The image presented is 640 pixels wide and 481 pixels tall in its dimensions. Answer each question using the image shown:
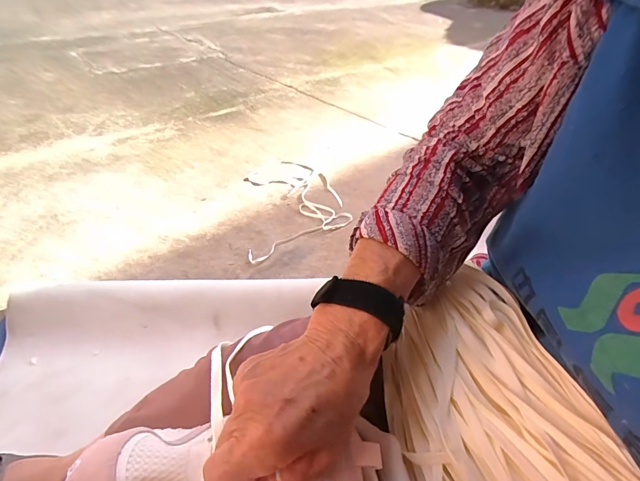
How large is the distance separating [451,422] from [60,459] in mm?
552

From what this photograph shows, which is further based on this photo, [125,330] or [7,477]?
[125,330]

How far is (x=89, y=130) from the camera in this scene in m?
1.934

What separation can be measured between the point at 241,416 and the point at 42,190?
1.560m

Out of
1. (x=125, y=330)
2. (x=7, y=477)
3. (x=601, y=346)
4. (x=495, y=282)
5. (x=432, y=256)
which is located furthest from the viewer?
(x=125, y=330)

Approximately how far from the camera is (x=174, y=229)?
116.6cm

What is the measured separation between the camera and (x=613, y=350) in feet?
0.656

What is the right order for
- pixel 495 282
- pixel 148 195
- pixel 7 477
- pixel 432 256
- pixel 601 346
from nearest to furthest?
1. pixel 601 346
2. pixel 432 256
3. pixel 495 282
4. pixel 7 477
5. pixel 148 195

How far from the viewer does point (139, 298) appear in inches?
31.84

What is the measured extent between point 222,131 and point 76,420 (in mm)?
1432

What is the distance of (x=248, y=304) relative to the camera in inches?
31.41

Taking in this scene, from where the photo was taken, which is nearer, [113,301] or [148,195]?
[113,301]

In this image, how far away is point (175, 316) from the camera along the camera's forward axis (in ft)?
2.609

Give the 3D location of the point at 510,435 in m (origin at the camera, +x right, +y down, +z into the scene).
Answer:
(0.128, 0.131, 0.246)

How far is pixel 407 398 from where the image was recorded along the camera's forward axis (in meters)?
0.305

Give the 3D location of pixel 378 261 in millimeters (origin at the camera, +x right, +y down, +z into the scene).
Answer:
(41, 15, 259)

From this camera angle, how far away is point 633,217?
19.8cm

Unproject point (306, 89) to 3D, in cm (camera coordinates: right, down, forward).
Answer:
(-9.0, -97.7, 238.2)

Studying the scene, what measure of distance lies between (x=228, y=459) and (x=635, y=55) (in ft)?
0.916

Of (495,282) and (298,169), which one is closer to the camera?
(495,282)

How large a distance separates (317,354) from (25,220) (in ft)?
4.520

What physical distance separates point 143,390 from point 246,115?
5.379 ft

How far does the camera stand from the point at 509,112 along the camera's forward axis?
25.4 cm
